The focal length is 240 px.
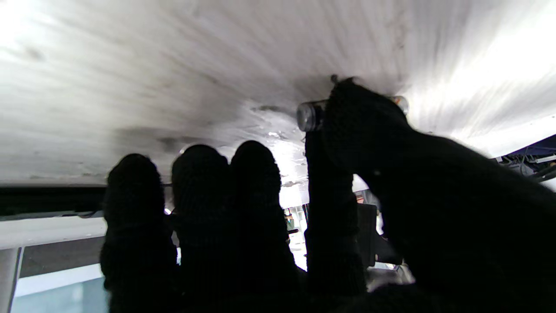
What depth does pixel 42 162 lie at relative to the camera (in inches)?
3.47

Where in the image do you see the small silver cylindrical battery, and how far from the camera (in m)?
[309,115], 0.085 m

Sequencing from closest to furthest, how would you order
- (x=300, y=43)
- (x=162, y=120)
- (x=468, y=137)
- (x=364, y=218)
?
1. (x=300, y=43)
2. (x=162, y=120)
3. (x=364, y=218)
4. (x=468, y=137)

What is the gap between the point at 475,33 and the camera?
66 mm

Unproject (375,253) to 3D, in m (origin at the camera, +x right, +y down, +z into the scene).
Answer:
(0.065, 0.061, 0.152)

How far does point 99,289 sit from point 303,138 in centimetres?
56.2

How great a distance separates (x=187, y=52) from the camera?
5.1 centimetres

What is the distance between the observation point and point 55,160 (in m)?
0.088

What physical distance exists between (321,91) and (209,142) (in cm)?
5.4

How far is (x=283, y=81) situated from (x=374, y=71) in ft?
0.096

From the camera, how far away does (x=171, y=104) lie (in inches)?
2.71

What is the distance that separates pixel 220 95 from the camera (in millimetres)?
69

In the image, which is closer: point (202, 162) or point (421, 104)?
point (202, 162)

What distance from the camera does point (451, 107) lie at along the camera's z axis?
0.410 feet

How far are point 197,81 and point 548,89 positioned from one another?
7.57 inches

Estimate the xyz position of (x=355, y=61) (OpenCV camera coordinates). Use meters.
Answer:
(0.023, -0.027, 0.067)

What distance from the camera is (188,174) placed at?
0.078 m

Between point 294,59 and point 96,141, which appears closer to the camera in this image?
point 294,59
